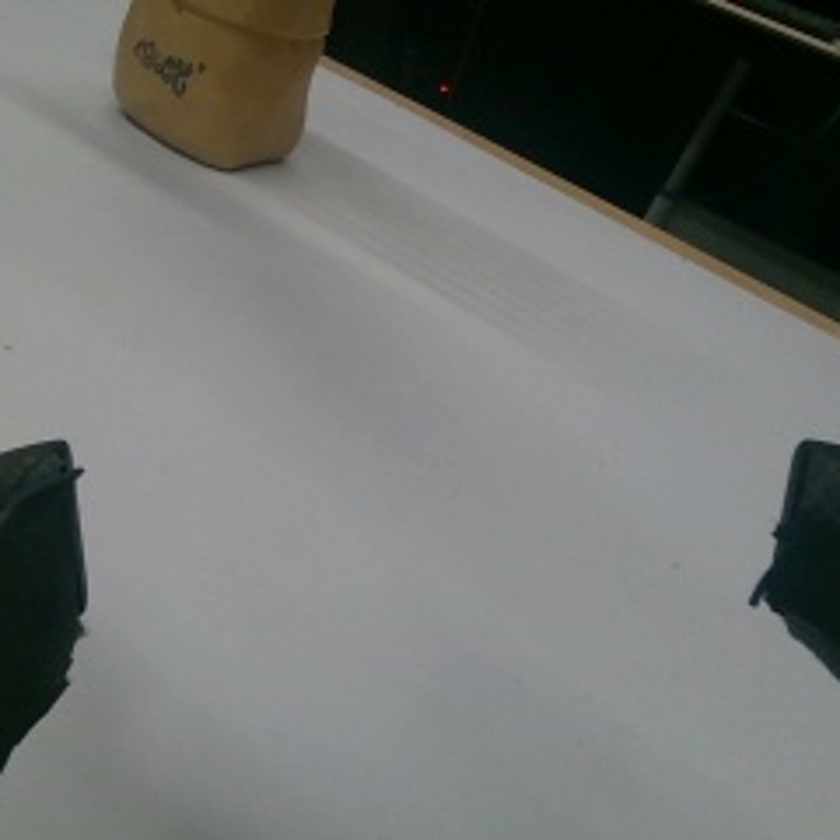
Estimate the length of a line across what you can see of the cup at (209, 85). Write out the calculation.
Real span ≈ 8.5 cm
Opposite edges: (113, 85), (309, 85)
Span in the image = 309 − 113 = 196 px
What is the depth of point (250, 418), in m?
0.206
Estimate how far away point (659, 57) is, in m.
1.522
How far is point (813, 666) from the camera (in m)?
0.194
